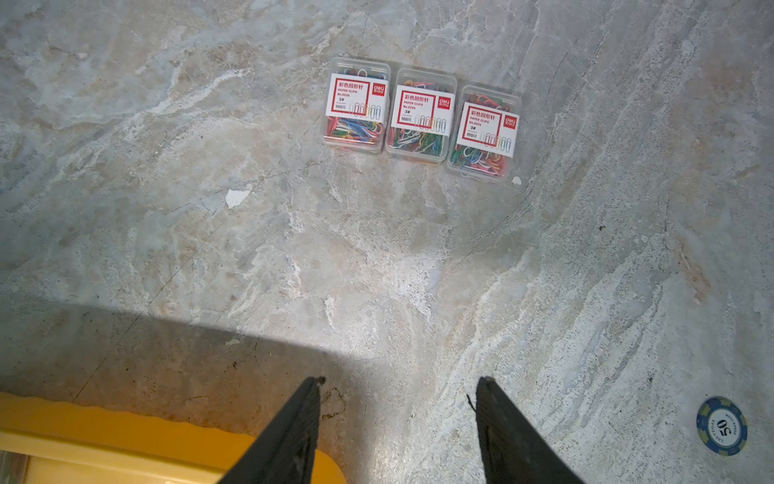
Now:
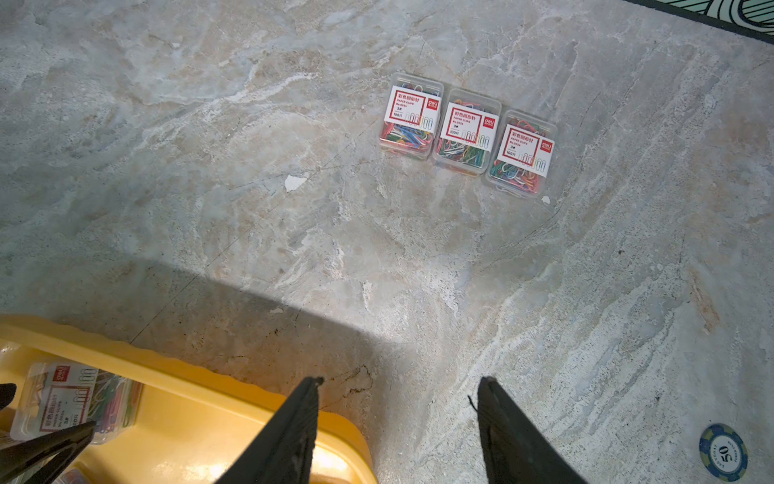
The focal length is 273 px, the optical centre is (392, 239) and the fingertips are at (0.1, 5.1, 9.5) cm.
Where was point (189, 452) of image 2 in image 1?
out of view
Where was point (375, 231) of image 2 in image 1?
[332, 240]
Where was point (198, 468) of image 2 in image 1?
out of view
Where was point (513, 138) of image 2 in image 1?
[472, 117]
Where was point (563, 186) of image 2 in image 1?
[534, 163]
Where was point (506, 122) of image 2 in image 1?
[463, 99]
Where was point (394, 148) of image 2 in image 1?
[342, 145]
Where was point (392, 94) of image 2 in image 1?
[331, 84]
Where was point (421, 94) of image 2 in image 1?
[365, 79]
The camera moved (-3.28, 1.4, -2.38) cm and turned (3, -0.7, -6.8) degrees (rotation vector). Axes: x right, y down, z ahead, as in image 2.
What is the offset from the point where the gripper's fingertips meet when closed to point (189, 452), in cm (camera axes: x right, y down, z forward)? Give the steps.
Match in image 1: out of view, so can't triangulate
Estimated depth ≈ 21.4 cm
Right of the camera ≈ -16.1 cm
Down from the camera ≈ 15.6 cm
From the fingertips = (right, down, depth) - fingertips = (-16.1, 15.6, 21.4) - (0.1, 5.1, 9.5) = (-16.2, 10.5, 11.9) cm
Is that point where the fingertips would close? no
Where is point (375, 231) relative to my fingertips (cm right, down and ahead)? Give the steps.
Match in image 1: (332, 240)
Lens distortion: small
Corrected for the turn = (332, 240) rotated by (-3, 0.7, 6.8) degrees = (335, 247)
Shift in x = 335 - 375 = -40 px
Pixels from centre = 335 - 392 = -57 px
Depth = (focal length * move right - pixels from centre * move ahead) / shift = (273 * (-3.28) - (-57) * (-2.38)) / (-40) = (-895.44 - 135.66) / (-40) = -1031.1 / (-40) = 25.8 cm
Right of the camera = (x - centre x) * depth / focal length = (375 - 392) * 25.8 / 273 = -1.6 cm
Down from the camera = (y - centre y) * depth / focal length = (231 - 239) * 25.8 / 273 = -0.8 cm
From the fingertips = (right, down, depth) - fingertips = (-1.6, -0.8, 25.8) - (0.1, 5.1, 9.5) = (-1.7, -5.9, 16.3) cm
Is that point where the fingertips would close? no
